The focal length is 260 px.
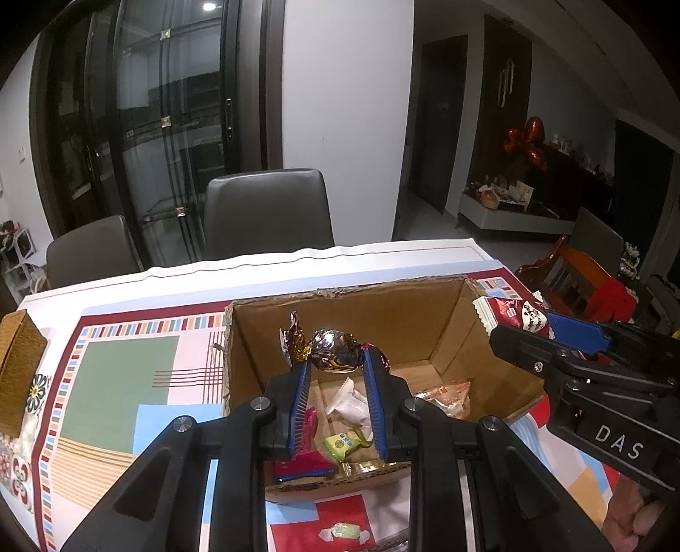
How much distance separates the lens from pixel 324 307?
0.734 feet

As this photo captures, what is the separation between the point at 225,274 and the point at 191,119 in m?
1.01

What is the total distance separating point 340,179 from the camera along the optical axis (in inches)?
46.82

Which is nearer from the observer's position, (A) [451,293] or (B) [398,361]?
(A) [451,293]

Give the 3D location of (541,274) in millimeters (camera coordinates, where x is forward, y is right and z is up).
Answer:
(653, 658, 45)

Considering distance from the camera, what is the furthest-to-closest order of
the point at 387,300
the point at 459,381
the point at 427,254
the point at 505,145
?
the point at 505,145 → the point at 427,254 → the point at 459,381 → the point at 387,300

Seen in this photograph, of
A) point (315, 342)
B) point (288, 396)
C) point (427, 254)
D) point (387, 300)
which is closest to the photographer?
point (288, 396)

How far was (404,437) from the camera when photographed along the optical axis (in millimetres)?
66

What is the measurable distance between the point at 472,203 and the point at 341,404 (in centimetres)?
236.0

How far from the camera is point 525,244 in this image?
7.316 ft

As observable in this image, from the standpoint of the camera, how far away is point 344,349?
0.11m

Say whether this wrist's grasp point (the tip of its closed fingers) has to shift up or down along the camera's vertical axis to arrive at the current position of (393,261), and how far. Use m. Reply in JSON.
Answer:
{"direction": "up", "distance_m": 0.091}

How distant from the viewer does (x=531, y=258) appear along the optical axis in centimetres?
201.7

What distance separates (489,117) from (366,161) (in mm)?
1643

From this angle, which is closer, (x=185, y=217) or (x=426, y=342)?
(x=426, y=342)

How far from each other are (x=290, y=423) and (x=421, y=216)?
2796mm

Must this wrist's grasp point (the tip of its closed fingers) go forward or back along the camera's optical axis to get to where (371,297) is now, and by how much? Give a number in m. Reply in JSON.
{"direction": "forward", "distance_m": 0.099}

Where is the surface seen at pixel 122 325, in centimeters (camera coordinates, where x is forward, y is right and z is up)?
(35.6, -39.2, -6.8)

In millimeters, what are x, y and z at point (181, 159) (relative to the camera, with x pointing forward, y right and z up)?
(1030, -784, 649)

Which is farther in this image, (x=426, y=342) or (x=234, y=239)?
(x=234, y=239)

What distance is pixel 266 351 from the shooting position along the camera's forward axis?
0.24 meters

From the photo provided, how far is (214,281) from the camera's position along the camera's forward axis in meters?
0.47

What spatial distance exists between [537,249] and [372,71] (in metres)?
2.44

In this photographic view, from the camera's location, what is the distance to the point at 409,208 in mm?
2733

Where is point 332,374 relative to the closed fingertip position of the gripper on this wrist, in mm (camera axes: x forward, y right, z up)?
(162, -5, -66)

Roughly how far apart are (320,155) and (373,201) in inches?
14.66

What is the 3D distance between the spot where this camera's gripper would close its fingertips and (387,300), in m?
0.12
